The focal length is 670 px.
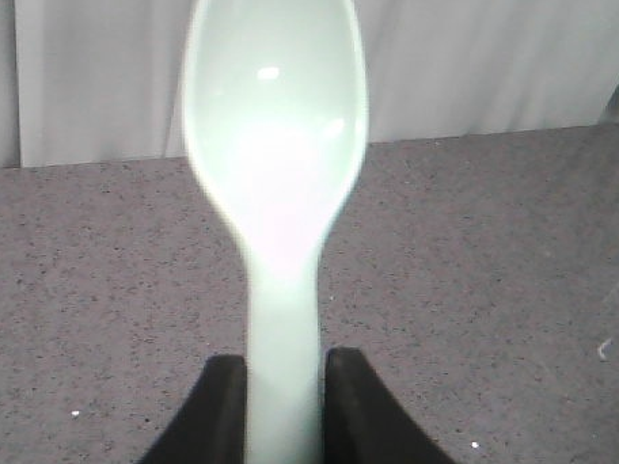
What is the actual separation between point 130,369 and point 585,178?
575 millimetres

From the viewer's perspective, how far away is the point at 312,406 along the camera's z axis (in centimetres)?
11.4

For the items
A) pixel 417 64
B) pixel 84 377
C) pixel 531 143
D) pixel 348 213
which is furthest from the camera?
pixel 531 143

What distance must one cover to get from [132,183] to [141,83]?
0.092 metres

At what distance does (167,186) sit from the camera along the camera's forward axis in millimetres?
622

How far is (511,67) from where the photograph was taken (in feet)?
2.506

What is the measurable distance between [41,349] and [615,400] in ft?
1.503

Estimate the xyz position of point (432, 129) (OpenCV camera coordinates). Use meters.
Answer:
(0.144, -0.120, 0.785)

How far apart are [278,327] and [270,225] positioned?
0.021 meters

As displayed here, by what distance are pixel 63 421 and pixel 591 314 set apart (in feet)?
1.543

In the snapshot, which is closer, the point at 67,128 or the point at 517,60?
the point at 67,128

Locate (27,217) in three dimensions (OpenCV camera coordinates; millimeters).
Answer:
(-237, -12, 557)

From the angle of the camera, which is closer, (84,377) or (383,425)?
(383,425)

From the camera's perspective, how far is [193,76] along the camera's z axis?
0.144 m

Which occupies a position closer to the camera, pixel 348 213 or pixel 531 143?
pixel 348 213

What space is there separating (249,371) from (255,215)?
0.031 m

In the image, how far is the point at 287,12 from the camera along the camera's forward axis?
15.2 centimetres

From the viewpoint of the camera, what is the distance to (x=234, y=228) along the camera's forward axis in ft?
0.420

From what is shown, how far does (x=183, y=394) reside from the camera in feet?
1.553

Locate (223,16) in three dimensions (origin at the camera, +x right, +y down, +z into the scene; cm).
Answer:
(-1.9, -4.8, 14.9)

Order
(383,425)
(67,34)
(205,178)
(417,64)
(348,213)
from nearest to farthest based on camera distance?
(383,425) < (205,178) < (67,34) < (348,213) < (417,64)

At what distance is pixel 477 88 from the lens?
76.7 centimetres

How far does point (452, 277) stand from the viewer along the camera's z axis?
2.055 feet
